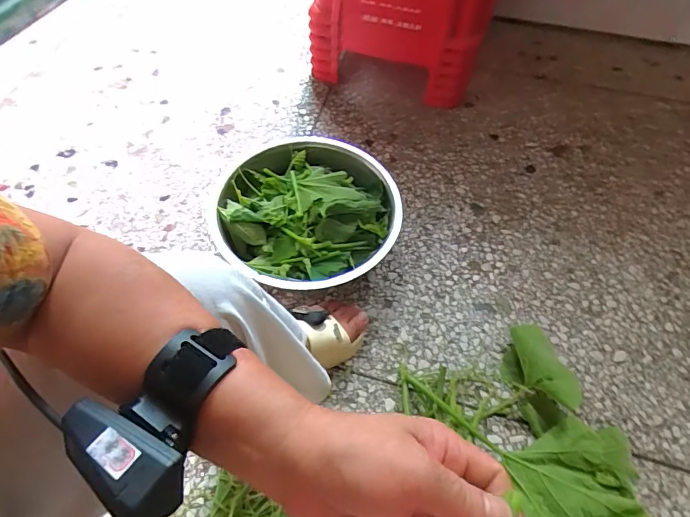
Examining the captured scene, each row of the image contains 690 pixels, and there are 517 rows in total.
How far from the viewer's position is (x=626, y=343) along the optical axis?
0.770 m

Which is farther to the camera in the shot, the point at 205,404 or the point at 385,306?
the point at 385,306

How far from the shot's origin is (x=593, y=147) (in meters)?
1.000

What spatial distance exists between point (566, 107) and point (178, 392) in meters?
1.111

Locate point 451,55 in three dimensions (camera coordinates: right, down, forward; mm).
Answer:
(224, -433, 950)

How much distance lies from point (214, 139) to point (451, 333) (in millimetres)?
647

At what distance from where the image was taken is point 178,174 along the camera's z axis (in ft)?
2.991

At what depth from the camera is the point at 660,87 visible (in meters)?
1.070

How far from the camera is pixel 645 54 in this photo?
1.151 m

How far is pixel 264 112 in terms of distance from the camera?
1022 millimetres

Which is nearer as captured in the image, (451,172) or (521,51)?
(451,172)

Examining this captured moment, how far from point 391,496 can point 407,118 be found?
3.079ft

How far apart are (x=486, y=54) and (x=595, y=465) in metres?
0.958

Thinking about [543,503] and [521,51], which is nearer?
[543,503]

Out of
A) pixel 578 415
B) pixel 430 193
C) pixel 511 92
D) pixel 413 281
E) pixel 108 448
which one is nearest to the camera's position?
pixel 108 448

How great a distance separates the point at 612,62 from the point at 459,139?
469 mm

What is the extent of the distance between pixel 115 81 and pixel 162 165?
323 millimetres

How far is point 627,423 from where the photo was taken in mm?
703

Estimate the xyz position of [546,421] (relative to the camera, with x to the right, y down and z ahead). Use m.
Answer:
(0.301, 0.245, 0.680)

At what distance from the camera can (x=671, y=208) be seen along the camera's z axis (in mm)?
923

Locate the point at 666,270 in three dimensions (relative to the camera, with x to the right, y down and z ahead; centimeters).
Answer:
(59.0, 2.3, 84.8)

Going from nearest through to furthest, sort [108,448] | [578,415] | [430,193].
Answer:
[108,448] < [578,415] < [430,193]

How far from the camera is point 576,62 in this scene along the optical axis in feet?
3.685
